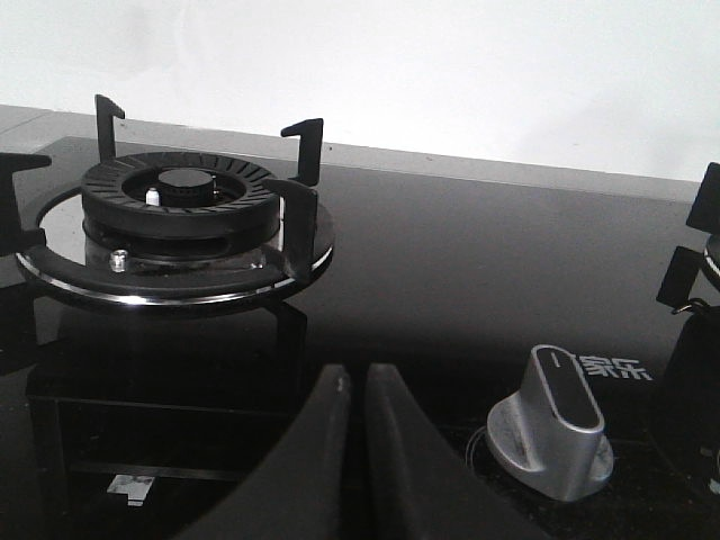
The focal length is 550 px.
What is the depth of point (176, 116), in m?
0.564
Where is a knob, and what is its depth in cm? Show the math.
Pixel: (551, 422)
Edges: (523, 484), (588, 387)
Apparent span = √((588 − 523)² + (484 − 387)²) = 117 px
True span ≈ 3.9 cm
Depth = focal length × true span / apparent span = 550 × 3.9 / 117 = 18.3 cm
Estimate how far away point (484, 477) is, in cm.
18.8
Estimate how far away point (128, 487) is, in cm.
17.0
